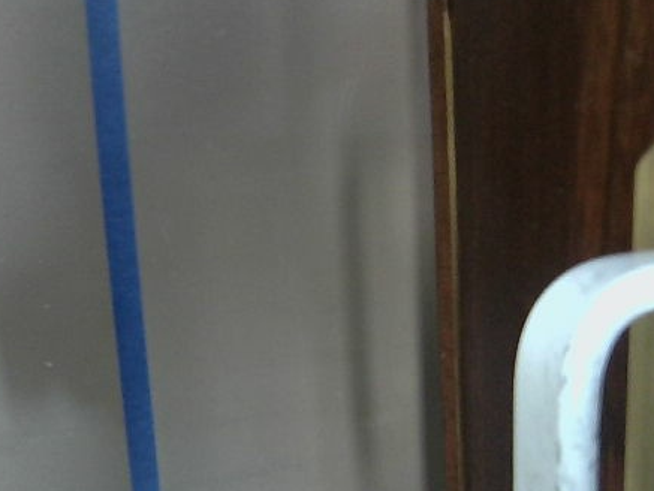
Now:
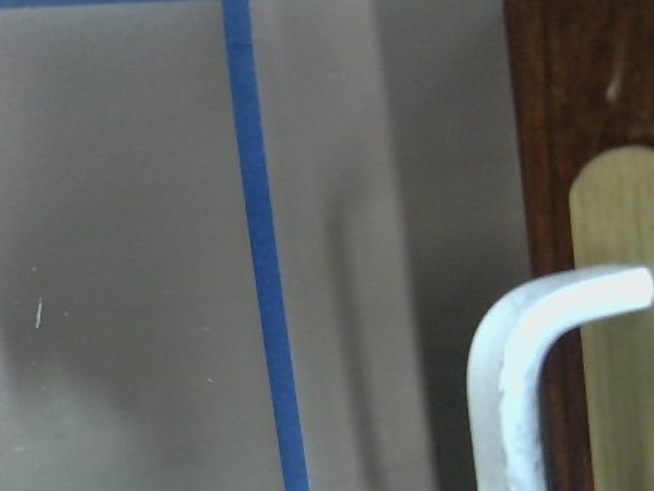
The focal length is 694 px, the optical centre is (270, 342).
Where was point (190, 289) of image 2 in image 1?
[30, 260]
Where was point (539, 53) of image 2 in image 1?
moved
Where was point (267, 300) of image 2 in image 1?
[120, 279]
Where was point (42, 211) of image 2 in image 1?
out of view
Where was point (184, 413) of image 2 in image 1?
[17, 399]
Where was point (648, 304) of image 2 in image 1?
moved
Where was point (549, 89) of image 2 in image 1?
moved
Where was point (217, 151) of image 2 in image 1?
[69, 106]
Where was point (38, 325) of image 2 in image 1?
out of view
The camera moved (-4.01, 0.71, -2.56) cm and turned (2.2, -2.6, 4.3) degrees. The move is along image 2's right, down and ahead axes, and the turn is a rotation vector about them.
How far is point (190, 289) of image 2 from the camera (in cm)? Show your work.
Same point in image 1: (30, 260)
Lens distortion: small
Corrected for the turn = (30, 260) rotated by (-2.2, 2.6, -4.3) degrees = (61, 305)
Disparity in x = 61 − 190 = -129 px
Pixels from centre = 61 − 270 = -209 px
Depth = (focal length × move right − pixels from centre × move ahead) ÷ disparity = (694 × (-4.01) − (-209) × (-2.56)) ÷ (-129) = (-2782.94 − 535.04) ÷ (-129) = -3317.98 ÷ (-129) = 25.7 cm
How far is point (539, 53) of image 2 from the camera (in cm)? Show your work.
Same point in image 1: it moved, so can't triangulate
Depth by eye ≈ 15.7 cm
